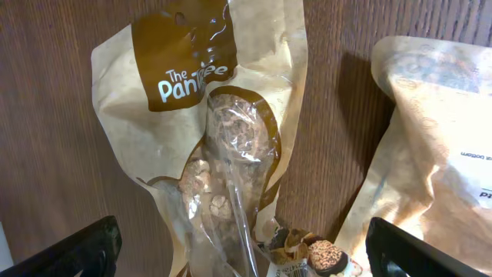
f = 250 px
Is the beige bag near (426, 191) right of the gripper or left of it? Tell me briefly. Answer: Confirmed: right.
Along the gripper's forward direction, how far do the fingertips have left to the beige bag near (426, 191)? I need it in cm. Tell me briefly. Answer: 3.3 cm from the fingertips.
